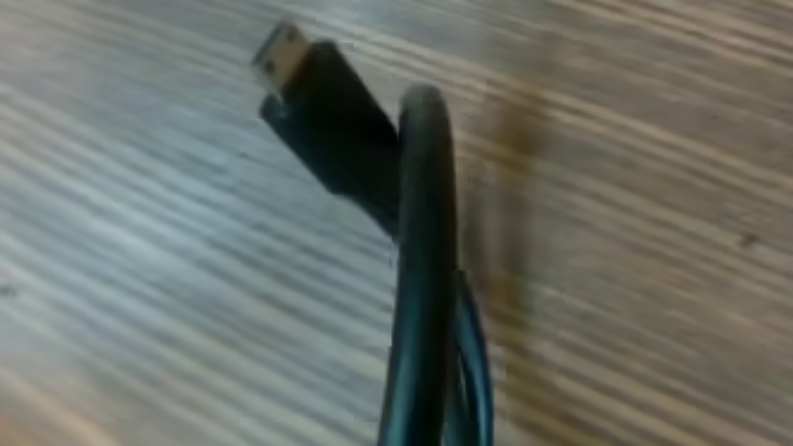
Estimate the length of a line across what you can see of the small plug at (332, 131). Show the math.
Physical size: about 1.4 cm
Endpoints: (298, 158), (376, 99)
Size in pixels = sqrt((376 - 298)^2 + (158 - 99)^2) = 98 px
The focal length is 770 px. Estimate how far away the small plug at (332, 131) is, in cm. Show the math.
Distance = focal length * physical size / size in pixels = 770 * 1.4 / 98 = 11.0 cm
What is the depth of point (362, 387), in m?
0.179
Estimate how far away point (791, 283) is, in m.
0.129
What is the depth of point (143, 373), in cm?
21.4
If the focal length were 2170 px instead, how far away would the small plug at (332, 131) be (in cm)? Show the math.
Distance = focal length * physical size / size in pixels = 2170 * 1.4 / 98 = 31.0 cm
